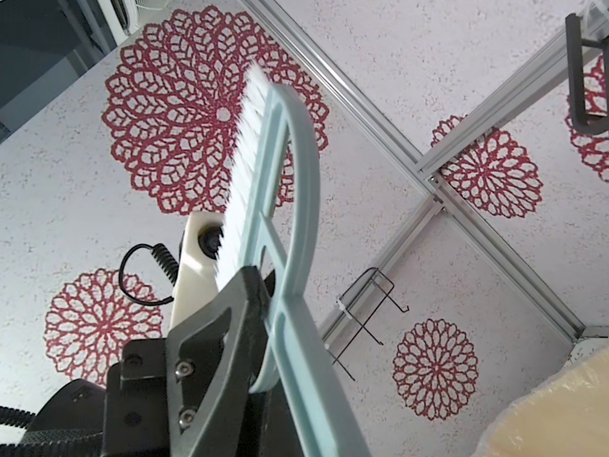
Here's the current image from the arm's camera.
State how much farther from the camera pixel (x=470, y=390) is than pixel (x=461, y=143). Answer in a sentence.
The gap is 108mm.
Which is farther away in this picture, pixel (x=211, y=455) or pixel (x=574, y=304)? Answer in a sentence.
The farther one is pixel (x=574, y=304).
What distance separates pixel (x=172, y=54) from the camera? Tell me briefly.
About 811mm from the camera.
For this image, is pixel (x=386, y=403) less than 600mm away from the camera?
Nope
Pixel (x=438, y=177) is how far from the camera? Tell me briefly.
Roughly 814mm from the viewpoint.
